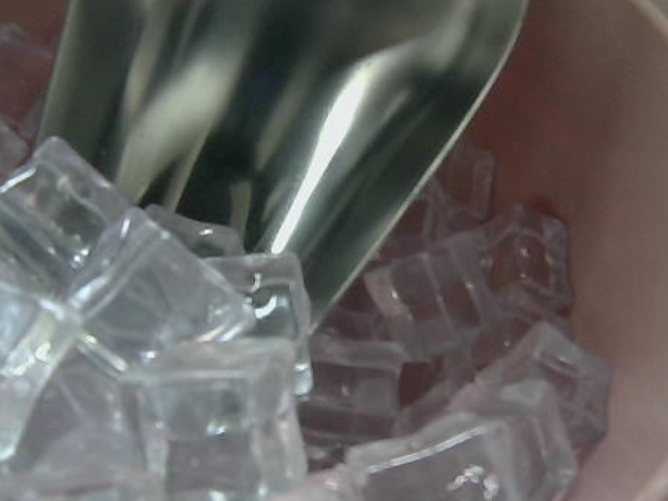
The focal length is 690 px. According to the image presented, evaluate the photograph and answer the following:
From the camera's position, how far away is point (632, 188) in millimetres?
170

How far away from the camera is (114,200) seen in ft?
0.49

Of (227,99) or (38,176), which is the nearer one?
(38,176)

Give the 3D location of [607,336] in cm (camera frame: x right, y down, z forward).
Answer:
(6.4, 2.0, 16.1)

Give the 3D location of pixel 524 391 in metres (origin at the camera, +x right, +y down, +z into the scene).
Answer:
(0.037, 0.027, 0.133)

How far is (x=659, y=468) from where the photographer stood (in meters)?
0.11

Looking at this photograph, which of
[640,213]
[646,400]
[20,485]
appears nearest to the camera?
[20,485]

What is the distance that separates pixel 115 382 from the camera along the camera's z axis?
0.378ft

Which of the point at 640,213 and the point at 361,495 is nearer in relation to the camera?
the point at 361,495

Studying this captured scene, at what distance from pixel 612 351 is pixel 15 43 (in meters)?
0.18

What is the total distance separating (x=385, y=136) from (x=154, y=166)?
0.06 metres

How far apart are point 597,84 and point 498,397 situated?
0.09 m

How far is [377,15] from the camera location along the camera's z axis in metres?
0.17

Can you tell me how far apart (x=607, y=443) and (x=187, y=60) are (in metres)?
0.13

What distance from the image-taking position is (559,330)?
16.7 centimetres

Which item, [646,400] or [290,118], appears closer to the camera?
[646,400]

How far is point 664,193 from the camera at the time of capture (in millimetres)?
160

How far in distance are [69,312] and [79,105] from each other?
8.1 centimetres

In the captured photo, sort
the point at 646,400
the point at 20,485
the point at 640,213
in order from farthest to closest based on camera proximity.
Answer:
the point at 640,213, the point at 646,400, the point at 20,485

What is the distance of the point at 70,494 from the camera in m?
0.10

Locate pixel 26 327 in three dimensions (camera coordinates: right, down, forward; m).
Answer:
(-0.051, 0.013, 0.115)

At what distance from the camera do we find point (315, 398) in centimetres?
15.9

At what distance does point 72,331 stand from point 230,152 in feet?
0.24
